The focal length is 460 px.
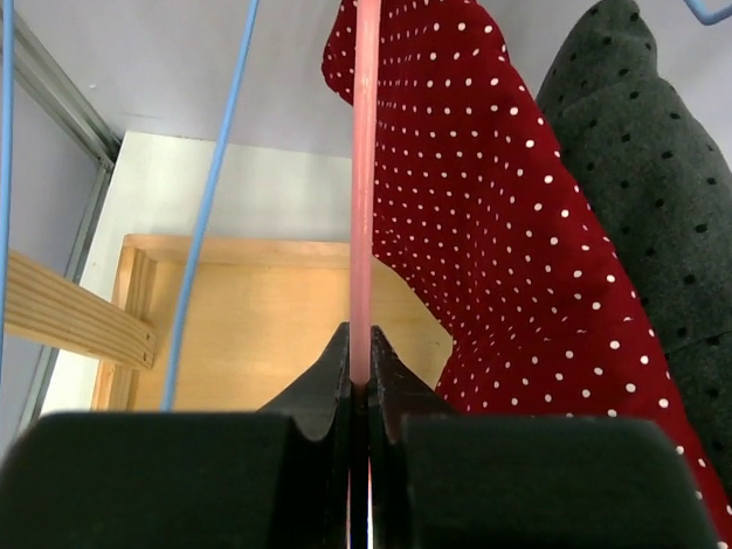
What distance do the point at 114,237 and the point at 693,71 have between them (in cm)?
62.4

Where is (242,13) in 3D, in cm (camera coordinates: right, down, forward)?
(-10.6, -22.5, 39.1)

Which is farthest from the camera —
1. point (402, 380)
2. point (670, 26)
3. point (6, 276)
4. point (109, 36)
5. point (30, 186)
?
point (30, 186)

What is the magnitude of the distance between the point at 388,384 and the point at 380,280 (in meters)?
0.45

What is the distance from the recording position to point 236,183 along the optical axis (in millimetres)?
571

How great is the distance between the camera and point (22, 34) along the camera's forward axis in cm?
42.4

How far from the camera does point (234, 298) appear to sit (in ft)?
1.72

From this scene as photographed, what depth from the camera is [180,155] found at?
57.7 centimetres

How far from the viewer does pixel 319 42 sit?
1.364 feet

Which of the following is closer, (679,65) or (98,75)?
(679,65)

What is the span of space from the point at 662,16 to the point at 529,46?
0.326 feet

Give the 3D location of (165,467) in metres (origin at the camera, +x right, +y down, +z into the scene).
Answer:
(-0.014, 0.013, 0.031)

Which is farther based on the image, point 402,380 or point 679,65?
point 679,65

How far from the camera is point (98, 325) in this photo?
0.38 metres

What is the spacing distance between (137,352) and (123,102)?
29.1 cm

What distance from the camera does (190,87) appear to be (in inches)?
19.33

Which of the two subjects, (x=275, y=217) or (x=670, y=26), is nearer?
(x=670, y=26)

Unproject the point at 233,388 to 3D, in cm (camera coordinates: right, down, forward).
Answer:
(-14.4, 12.4, 49.4)

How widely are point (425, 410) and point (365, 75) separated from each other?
73 mm

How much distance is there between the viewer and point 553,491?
0.098 ft

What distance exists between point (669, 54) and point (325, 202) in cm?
37.7

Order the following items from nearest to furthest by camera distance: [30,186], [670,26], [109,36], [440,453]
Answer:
1. [440,453]
2. [670,26]
3. [109,36]
4. [30,186]

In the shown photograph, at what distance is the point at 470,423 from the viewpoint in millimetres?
33
